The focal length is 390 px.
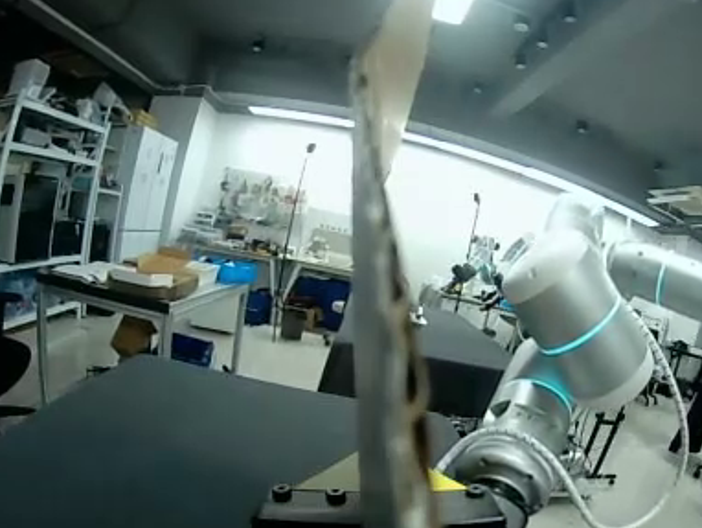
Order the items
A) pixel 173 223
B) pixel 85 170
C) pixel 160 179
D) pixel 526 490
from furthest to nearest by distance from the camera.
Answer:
pixel 173 223 → pixel 160 179 → pixel 85 170 → pixel 526 490

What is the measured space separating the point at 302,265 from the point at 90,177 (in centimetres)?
250.8

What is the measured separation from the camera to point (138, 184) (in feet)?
11.235

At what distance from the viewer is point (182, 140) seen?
13.788 ft

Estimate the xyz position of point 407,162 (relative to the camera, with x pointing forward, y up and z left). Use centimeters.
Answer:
(473.9, 128.7, -68.7)

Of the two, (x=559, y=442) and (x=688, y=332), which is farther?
(x=688, y=332)

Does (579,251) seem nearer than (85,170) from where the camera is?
Yes

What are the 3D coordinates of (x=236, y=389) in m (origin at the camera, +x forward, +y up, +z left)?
(0.690, -0.233, 0.223)

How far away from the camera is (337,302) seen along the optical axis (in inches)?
163.55

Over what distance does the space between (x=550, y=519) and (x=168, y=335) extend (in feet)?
6.135

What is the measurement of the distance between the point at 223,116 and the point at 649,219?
6.302m

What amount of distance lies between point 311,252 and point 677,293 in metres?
4.400

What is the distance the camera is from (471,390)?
118.8 centimetres

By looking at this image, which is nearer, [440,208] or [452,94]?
[452,94]

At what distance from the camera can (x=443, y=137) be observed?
434.6cm

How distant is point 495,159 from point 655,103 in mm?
2126

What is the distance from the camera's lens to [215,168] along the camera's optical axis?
4794 millimetres

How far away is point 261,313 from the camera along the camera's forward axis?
163.34 inches

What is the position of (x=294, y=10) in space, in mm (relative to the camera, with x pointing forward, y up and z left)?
(3295, 2601, 602)

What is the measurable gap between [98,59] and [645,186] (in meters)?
6.905

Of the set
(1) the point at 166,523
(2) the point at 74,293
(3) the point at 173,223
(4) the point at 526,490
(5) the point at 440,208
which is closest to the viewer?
(4) the point at 526,490

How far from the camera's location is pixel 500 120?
427.0 centimetres

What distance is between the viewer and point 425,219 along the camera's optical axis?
4.721 metres
